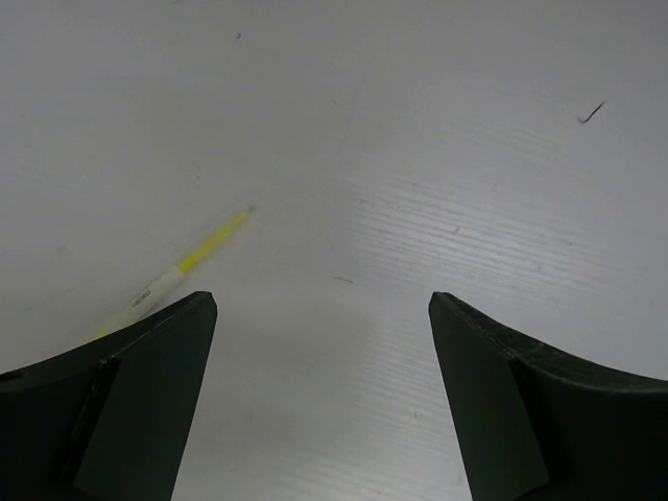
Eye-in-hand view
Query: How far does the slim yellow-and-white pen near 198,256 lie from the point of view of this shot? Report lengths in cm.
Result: About 21.6 cm.
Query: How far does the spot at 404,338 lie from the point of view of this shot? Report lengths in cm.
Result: About 21.8 cm.
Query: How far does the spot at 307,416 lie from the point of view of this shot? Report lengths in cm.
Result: About 21.3 cm.
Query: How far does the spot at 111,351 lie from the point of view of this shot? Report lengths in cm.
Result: About 9.0 cm.
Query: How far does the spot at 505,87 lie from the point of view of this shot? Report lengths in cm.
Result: About 23.1 cm.
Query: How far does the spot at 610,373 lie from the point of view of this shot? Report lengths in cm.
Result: About 7.5 cm.
